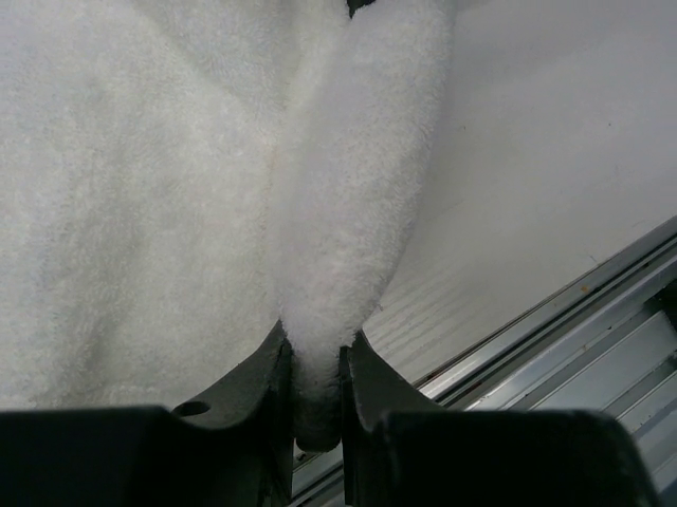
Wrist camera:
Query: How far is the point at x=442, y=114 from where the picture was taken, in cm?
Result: 21.3 centimetres
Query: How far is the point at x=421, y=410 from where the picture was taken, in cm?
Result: 7.3 centimetres
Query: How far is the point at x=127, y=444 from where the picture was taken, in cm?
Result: 3.2 centimetres
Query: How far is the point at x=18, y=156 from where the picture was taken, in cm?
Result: 17.4 centimetres
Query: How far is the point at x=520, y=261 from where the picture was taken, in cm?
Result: 20.9 centimetres
